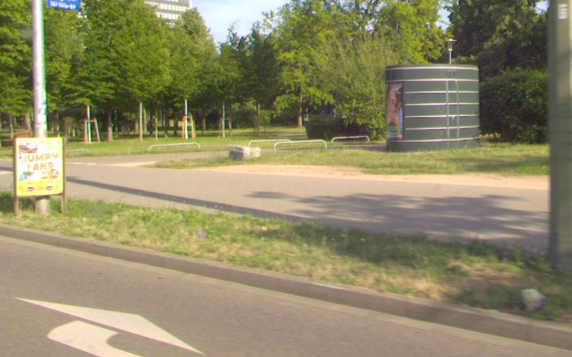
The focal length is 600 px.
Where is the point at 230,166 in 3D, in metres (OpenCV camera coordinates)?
(-1.36, -0.30, 16.09)

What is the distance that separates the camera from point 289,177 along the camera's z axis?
1311 cm

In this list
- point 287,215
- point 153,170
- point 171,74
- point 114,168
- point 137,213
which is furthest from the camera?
point 171,74

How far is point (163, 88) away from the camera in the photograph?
115 ft

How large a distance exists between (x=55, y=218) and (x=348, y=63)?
66.5ft

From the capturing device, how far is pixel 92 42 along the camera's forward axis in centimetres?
3266

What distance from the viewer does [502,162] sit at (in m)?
14.5

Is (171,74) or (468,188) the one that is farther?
(171,74)

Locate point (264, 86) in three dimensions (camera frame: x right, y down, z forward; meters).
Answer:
(-1.37, -5.98, 41.10)

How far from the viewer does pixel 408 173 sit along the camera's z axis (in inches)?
511

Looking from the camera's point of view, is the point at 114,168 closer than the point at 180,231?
No

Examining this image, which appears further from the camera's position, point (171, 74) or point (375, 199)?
point (171, 74)

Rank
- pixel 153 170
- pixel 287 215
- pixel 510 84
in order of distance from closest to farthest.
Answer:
pixel 287 215, pixel 153 170, pixel 510 84

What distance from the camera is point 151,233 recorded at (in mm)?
7956

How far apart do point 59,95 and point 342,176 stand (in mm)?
25855

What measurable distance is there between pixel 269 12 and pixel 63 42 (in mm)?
27566

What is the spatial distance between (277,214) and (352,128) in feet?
75.3

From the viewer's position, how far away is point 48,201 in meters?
10.3

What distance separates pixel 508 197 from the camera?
29.9ft

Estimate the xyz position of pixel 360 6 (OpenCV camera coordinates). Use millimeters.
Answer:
(4408, -9777, 34703)

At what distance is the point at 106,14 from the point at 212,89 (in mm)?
7392

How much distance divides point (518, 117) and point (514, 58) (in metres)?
25.7

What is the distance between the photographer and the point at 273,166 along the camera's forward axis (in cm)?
1596
